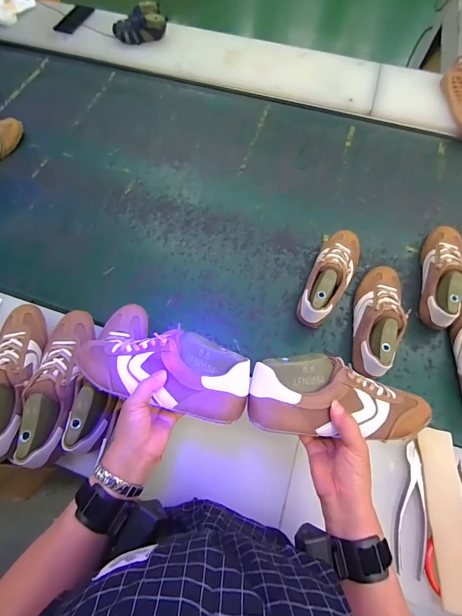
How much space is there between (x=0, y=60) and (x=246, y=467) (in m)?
1.490

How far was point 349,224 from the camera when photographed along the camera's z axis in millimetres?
800

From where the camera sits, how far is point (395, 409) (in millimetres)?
431

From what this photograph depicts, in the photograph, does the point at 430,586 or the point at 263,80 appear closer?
the point at 430,586

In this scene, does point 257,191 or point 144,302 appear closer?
point 144,302

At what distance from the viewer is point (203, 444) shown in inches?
23.57

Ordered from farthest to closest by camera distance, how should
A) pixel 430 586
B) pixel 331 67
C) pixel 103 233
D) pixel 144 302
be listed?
pixel 331 67
pixel 103 233
pixel 144 302
pixel 430 586

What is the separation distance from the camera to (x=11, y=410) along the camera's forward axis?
0.521 metres

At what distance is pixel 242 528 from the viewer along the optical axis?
0.428 meters

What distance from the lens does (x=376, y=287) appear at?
69.5 centimetres

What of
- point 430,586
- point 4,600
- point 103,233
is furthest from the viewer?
point 103,233

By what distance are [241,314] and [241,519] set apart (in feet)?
1.237

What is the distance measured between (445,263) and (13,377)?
0.853 m

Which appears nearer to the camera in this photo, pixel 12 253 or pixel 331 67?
pixel 12 253

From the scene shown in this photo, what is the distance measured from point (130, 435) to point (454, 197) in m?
0.991

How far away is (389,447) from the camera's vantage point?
1.859 ft

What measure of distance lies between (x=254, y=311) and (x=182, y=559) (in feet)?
1.644

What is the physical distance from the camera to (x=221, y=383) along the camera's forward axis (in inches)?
15.95

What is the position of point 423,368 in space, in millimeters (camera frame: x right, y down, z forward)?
(402, 123, 678)

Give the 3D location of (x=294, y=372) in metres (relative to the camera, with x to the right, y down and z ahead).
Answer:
(0.082, 0.082, 0.418)

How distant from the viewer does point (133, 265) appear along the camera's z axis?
752 mm

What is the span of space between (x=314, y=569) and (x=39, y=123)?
3.886 ft

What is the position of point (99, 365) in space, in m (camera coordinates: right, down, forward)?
(-0.182, 0.078, 0.445)
